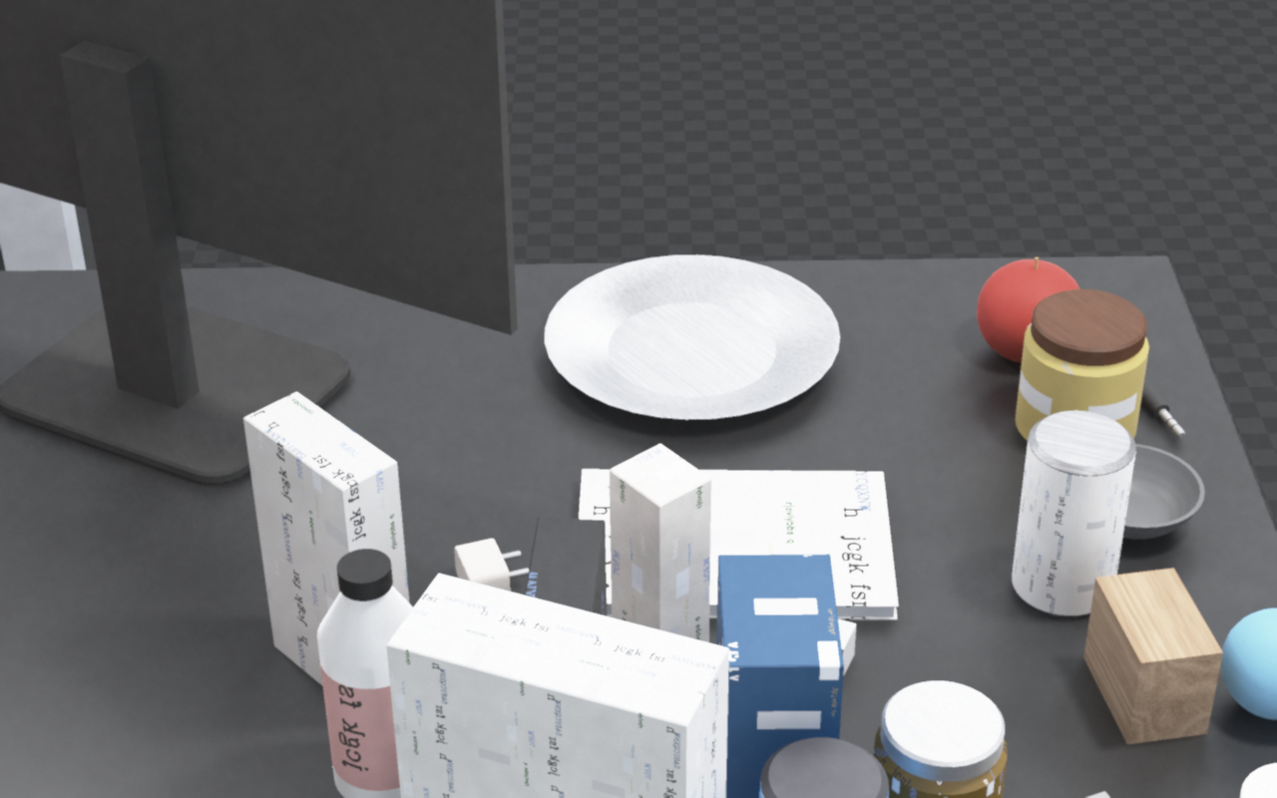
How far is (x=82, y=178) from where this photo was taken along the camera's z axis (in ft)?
4.97

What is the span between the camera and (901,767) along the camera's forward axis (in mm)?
1181

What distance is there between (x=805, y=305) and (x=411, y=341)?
30.3cm

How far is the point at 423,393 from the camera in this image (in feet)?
5.35

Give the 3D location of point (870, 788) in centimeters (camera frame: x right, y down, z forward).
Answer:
(11.9, 19.9, 113.0)

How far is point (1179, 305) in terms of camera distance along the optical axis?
1719 millimetres

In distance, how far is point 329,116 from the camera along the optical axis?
4.630ft

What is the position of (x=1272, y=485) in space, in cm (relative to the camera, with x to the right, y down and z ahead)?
(86.7, 11.8, 302.3)

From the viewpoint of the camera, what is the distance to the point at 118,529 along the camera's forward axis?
150.2 centimetres

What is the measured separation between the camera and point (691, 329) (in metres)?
1.69

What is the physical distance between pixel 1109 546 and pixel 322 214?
1.815ft

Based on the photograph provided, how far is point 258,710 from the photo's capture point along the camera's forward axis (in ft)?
4.45

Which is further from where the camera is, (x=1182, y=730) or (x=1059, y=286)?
(x=1059, y=286)

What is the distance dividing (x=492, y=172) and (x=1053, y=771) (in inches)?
19.57

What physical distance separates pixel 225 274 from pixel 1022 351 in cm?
63.0

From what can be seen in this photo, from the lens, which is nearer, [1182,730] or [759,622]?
[759,622]

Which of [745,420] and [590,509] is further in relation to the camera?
[745,420]
